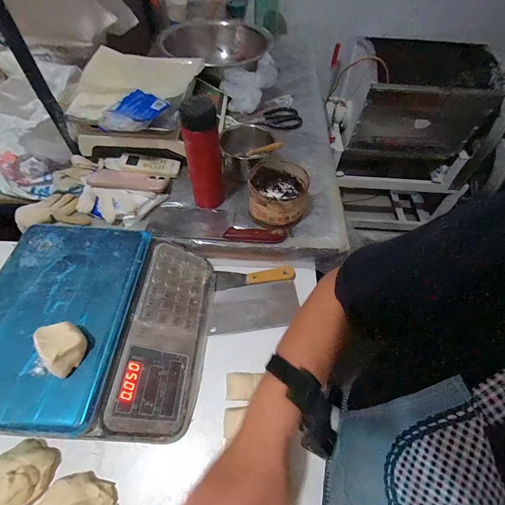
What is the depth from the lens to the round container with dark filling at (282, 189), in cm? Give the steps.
Edge pixels: (278, 160), (278, 227)
Real size across the line of sight ≈ 13.9 cm
Size in pixels = 227 − 160 = 67 px
Focal length ≈ 280 px
Distance from the camera = focal length × real size / size in pixels = 280 × 13.9 / 67 = 58.1 cm
